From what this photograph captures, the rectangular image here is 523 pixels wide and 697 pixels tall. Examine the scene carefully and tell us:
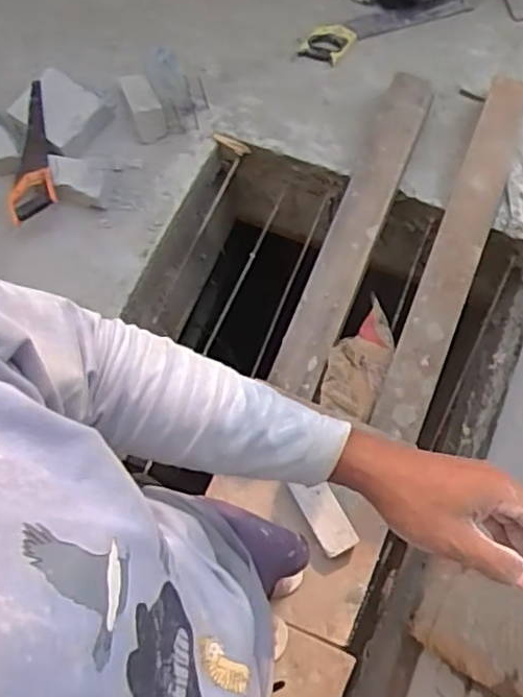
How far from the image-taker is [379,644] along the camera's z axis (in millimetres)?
1744

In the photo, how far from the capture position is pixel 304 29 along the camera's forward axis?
1817 mm

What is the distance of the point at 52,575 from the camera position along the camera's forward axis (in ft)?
0.84

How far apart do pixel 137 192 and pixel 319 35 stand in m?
0.67

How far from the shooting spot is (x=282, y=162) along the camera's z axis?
176.2 cm

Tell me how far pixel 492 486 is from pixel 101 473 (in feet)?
0.87

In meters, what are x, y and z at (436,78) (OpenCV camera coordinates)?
(0.460, -0.708, 1.692)

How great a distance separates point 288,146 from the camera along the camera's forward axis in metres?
1.75

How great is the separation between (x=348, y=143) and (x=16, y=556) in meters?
1.59

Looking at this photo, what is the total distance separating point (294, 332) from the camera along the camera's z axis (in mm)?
1555

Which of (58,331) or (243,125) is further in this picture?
(243,125)

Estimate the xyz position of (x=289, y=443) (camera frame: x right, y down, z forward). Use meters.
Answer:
(0.020, 0.067, 0.457)

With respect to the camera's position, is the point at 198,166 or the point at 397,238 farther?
the point at 397,238

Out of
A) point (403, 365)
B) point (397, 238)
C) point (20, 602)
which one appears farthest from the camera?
point (397, 238)

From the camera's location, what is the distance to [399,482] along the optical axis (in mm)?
450

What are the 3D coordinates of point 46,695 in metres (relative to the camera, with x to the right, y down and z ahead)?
(-0.075, 0.120, 0.229)

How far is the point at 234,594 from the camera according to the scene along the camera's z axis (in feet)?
1.54

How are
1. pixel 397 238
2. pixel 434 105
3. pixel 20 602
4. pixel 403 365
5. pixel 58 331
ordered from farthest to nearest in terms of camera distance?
pixel 397 238, pixel 434 105, pixel 403 365, pixel 58 331, pixel 20 602

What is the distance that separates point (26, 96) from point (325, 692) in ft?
5.25

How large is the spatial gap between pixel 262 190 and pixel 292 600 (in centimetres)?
112.3

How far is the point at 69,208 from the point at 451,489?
143.5 cm

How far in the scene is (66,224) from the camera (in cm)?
166.3
